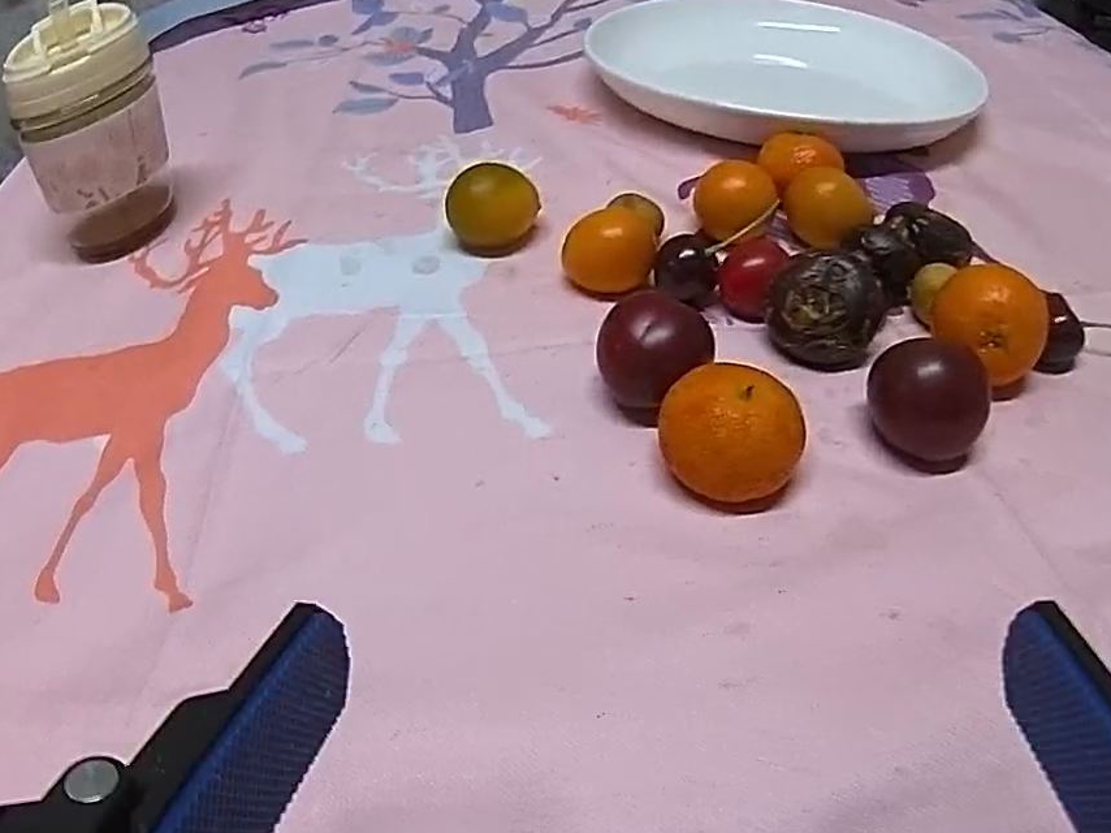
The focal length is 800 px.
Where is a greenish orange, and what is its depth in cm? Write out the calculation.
Position in the image: (492, 207)
Opposite edges: (444, 208), (541, 208)
Size in pixels = 541 − 444 = 97 px
True size ≈ 4.3 cm
Distance from the camera = focal length × true size / size in pixels = 800 × 4.3 / 97 = 35.5 cm
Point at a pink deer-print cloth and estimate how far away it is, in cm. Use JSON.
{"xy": [557, 706], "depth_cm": 18.6}
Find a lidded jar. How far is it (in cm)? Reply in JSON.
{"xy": [89, 126], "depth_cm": 29.0}
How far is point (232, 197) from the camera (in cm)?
37.4
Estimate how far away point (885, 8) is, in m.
0.672
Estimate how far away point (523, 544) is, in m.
0.228
